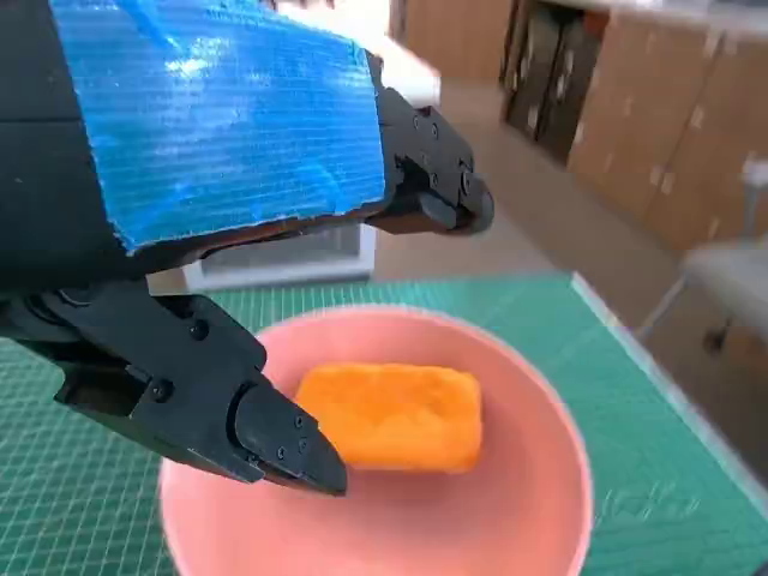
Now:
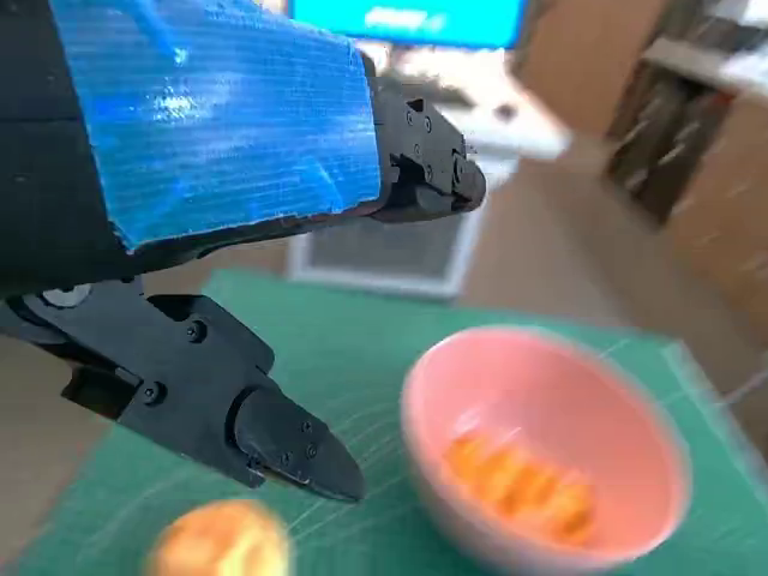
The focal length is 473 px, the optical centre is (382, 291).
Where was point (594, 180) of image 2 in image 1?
[494, 126]
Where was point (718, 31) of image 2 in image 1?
out of view
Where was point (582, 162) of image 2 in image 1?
[480, 110]
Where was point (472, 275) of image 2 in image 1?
[387, 245]
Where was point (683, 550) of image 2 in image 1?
[620, 539]
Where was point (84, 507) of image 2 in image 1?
out of view
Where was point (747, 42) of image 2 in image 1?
out of view
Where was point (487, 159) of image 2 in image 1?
hidden
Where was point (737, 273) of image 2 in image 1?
[641, 188]
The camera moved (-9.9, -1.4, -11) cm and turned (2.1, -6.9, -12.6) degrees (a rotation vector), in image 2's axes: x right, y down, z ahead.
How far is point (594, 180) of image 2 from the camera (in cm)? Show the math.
Match in image 1: (494, 126)
Lens distortion: small
With the camera's turn undone = (494, 126) rotated by (-2.1, 6.9, 12.6) degrees = (587, 174)
Shift in x = 587 − 594 = -7 px, too small to triangulate
Depth ≈ 316.4 cm
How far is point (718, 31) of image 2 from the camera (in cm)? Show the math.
Match in image 1: out of view, so can't triangulate
Depth ≈ 255.0 cm
